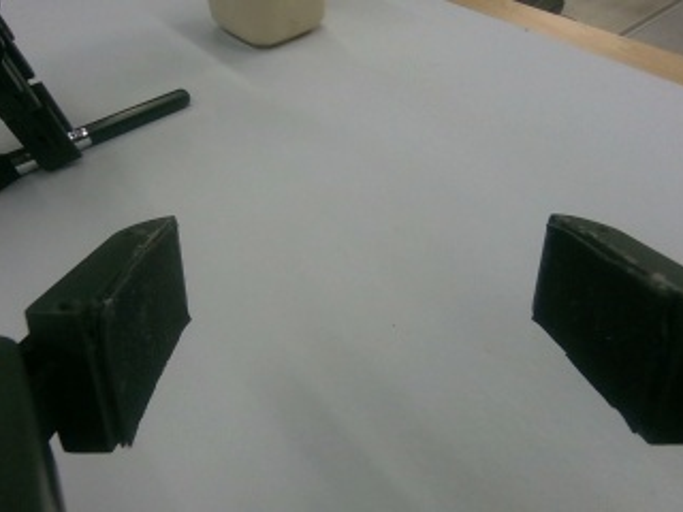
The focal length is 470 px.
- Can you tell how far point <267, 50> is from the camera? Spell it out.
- three hundred eighty millimetres
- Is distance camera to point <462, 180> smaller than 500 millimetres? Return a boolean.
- true
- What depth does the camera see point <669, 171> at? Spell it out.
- two hundred seventy-six millimetres
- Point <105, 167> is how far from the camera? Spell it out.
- two hundred eighty millimetres
